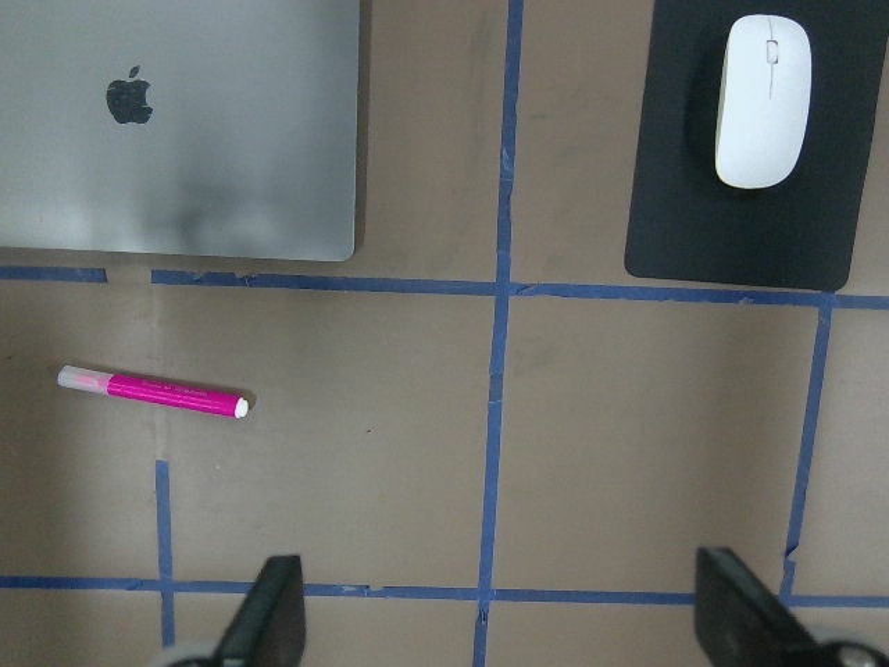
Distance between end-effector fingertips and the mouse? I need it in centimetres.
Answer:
39.7 centimetres
